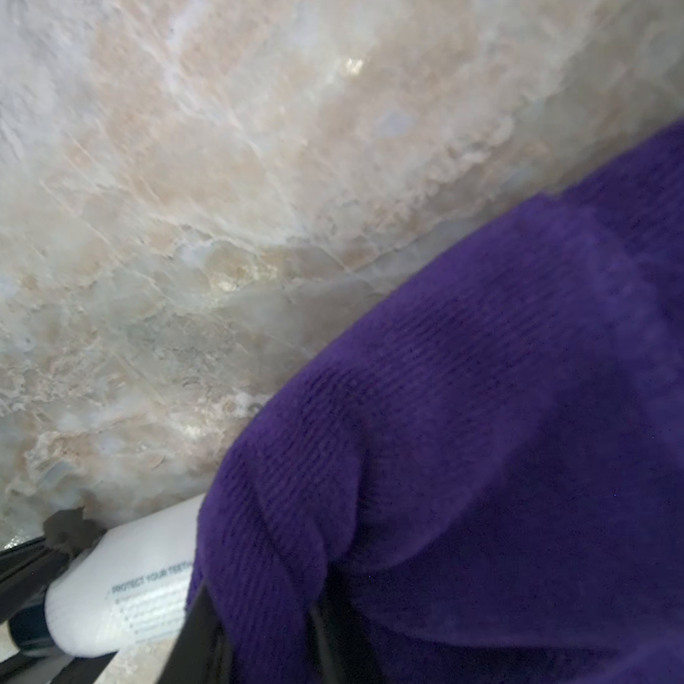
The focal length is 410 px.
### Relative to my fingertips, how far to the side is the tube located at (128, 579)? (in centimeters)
Around 4.5 cm to the left.

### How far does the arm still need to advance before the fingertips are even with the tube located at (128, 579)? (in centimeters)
Roughly 1.4 cm ahead of the tips.

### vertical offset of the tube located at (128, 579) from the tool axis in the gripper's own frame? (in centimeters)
It's 2.3 cm down in the gripper's frame.

